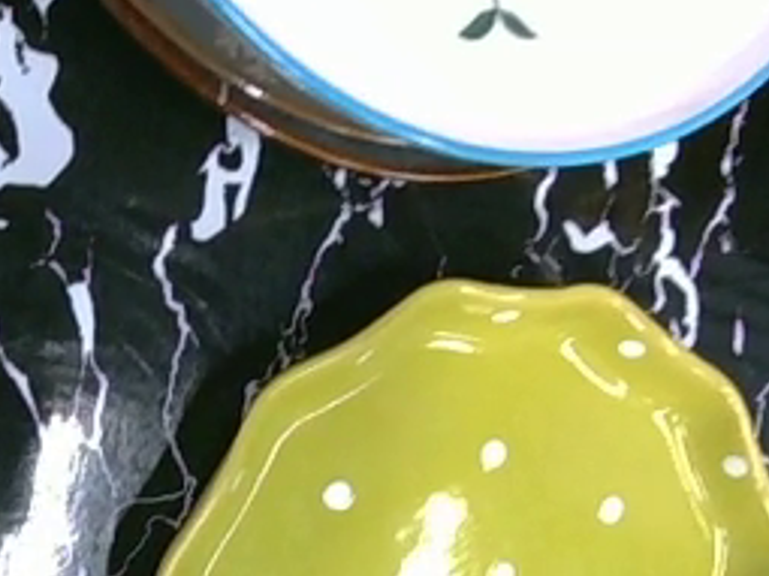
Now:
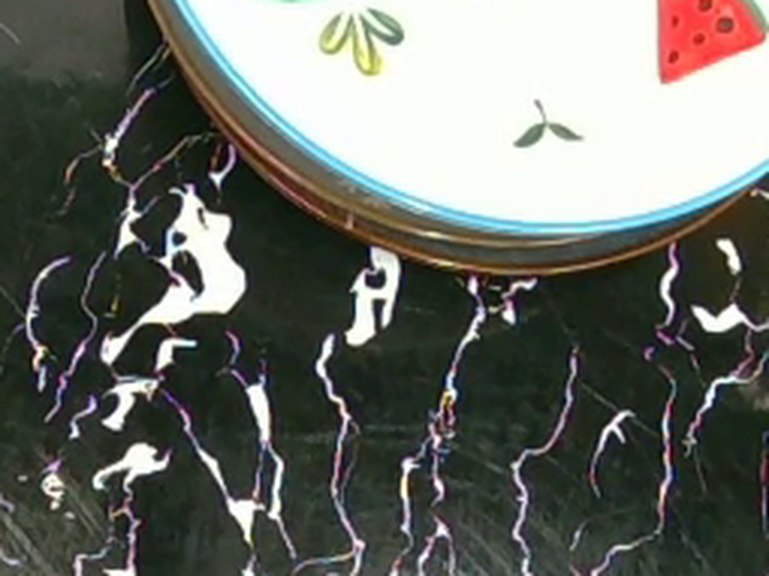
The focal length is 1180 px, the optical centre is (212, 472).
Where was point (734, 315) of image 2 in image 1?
[603, 234]
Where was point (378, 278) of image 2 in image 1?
[233, 158]
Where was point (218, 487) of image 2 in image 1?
[28, 409]
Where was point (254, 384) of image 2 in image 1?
[78, 282]
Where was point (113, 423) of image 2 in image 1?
out of view
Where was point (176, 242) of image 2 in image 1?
out of view
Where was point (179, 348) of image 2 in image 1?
out of view
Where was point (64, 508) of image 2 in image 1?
out of view
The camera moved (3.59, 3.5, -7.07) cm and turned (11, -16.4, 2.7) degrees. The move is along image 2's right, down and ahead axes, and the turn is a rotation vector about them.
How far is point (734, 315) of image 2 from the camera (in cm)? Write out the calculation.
In image 1: (603, 234)
Lens distortion: small
With the camera's turn undone = (603, 234) rotated by (-11, 16.4, -2.7) degrees = (1007, 418)
Shift in x = 1007 - 734 = 273 px
Pixels from centre = 1007 - 212 = 795 px
Depth = (focal length * move right - pixels from centre * move ahead) / shift = (1180 * 3.59 - 795 * (-7.07)) / 273 = (4236.2 - (-5620.65)) / 273 = 9856.85 / 273 = 36.1 cm
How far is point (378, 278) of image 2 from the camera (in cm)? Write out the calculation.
In image 1: (233, 158)
Lens distortion: small
With the camera's turn undone = (233, 158) rotated by (-11, 16.4, -2.7) degrees = (567, 376)
Shift in x = 567 - 378 = 189 px
Pixels from centre = 567 - 212 = 355 px
Depth = (focal length * move right - pixels from centre * move ahead) / shift = (1180 * 3.59 - 355 * (-7.07)) / 189 = (4236.2 - (-2509.85)) / 189 = 6746.05 / 189 = 35.7 cm
